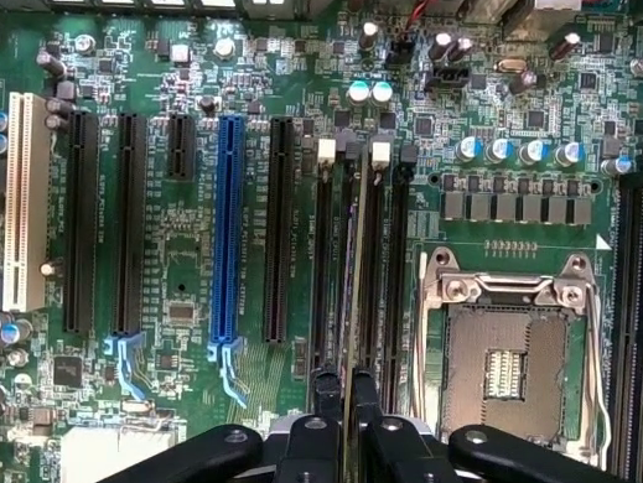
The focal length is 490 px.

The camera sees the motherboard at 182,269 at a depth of 0.20 meters.
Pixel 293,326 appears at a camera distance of 0.20 meters.
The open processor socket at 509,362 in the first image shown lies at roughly 0.20 meters from the camera.
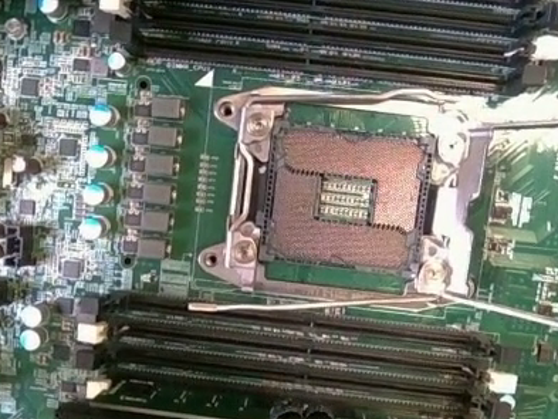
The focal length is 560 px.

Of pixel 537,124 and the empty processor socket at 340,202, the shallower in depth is pixel 537,124.
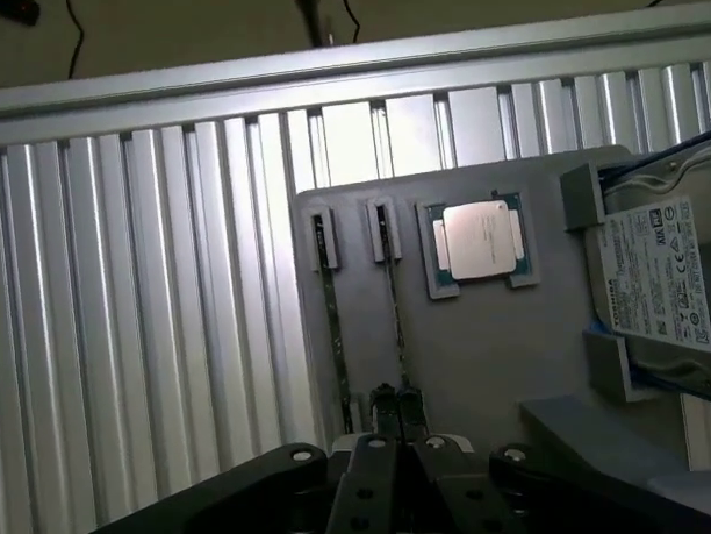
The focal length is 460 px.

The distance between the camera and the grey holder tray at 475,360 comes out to 0.27 meters.
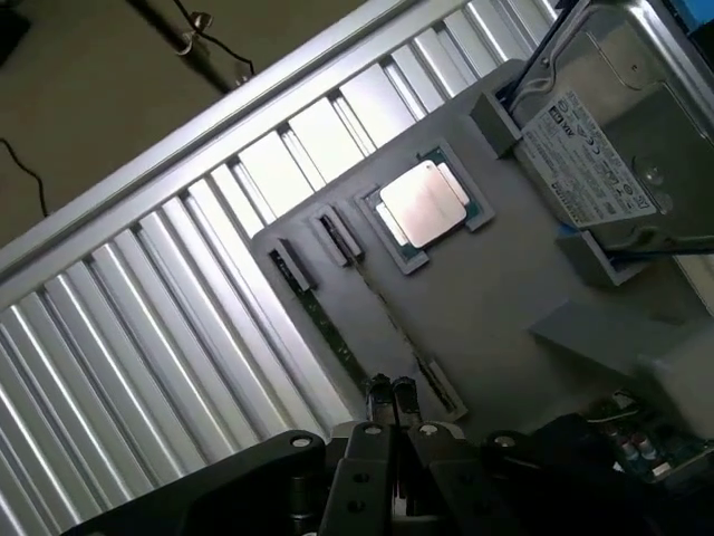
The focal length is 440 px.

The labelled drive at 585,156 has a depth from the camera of 0.19 meters.
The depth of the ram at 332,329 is 0.27 meters.
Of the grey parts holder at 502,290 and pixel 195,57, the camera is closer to the grey parts holder at 502,290.
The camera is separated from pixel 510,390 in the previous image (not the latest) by 0.27 meters.
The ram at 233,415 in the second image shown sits 0.20 meters from the camera.
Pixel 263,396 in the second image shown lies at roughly 0.21 meters from the camera.
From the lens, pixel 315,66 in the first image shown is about 0.20 meters away.
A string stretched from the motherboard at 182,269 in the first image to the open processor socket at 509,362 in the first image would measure 0.14 meters.
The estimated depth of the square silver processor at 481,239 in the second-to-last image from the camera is 0.26 meters.
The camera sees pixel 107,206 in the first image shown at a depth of 0.20 meters.
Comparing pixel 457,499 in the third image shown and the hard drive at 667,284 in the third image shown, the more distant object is the hard drive at 667,284 in the third image shown.
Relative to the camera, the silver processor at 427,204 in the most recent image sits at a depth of 0.26 meters.
